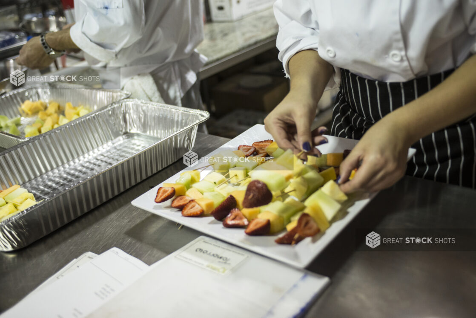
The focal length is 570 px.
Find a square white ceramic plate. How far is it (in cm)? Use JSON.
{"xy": [267, 241], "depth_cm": 85.2}
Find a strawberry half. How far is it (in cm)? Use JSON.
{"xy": [256, 194], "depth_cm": 89.7}
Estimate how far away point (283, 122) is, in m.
0.982
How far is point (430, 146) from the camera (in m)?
1.002
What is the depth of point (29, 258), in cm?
95.1
